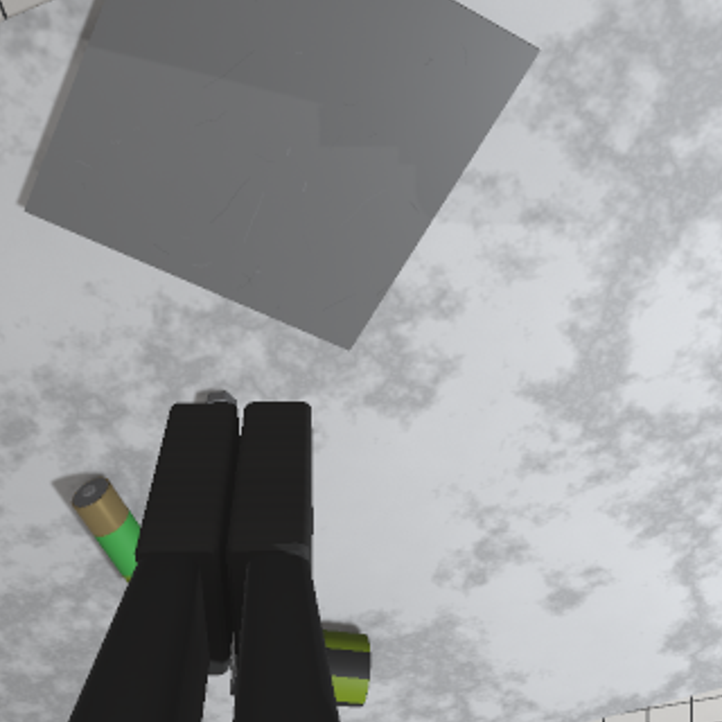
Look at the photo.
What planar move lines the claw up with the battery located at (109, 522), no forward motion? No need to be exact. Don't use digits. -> Sixty-one millimetres to the left, one hundred thirty-two millimetres down
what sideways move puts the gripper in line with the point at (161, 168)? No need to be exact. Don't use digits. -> Thirty-four millimetres to the left
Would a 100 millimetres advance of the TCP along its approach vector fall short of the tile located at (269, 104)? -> Yes
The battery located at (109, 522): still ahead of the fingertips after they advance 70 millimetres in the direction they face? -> Yes
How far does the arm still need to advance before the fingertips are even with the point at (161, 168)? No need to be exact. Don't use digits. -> One hundred thirty-four millimetres
